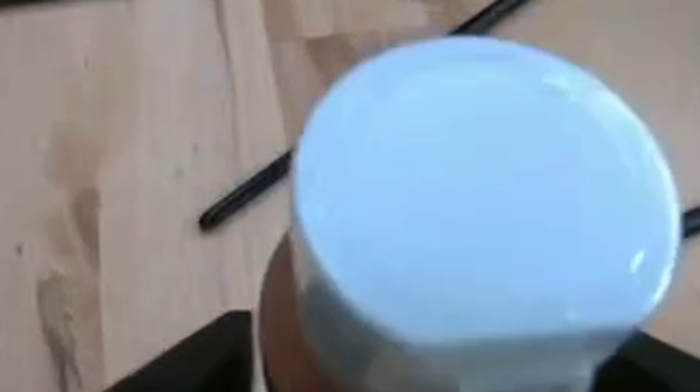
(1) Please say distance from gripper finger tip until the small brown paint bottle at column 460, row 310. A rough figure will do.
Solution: It's 6 cm.
